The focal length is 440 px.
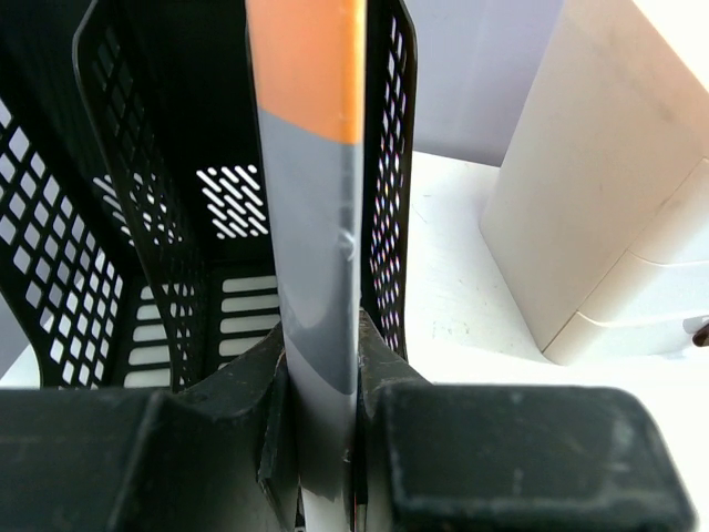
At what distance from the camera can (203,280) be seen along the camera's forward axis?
0.406 m

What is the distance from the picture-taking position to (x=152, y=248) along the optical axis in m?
0.293

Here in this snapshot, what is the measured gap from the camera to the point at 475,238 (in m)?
0.497

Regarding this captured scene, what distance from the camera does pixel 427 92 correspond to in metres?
0.520

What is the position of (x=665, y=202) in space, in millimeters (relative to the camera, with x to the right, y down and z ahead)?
(188, -40, 254)

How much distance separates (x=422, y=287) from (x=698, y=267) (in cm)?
23.0

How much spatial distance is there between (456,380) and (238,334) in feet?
0.673

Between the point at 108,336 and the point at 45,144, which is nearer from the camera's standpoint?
the point at 45,144

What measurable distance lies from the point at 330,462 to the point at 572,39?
0.341 metres

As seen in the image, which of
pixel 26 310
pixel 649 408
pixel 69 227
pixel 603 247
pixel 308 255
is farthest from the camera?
pixel 649 408

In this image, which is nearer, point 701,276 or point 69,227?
point 701,276

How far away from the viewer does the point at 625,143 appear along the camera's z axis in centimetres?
27.4

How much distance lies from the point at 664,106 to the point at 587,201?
0.083m

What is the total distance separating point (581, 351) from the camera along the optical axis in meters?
0.375

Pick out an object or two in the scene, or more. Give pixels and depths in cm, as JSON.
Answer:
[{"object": "card", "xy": [316, 222], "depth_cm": 7.2}, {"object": "organizer", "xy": [144, 222], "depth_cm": 28.4}, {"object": "cream box", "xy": [598, 222], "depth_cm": 30.8}]

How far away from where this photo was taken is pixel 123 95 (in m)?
0.259

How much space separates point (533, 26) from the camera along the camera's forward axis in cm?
44.9

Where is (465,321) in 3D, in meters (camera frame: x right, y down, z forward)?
(0.119, 0.051, 0.432)
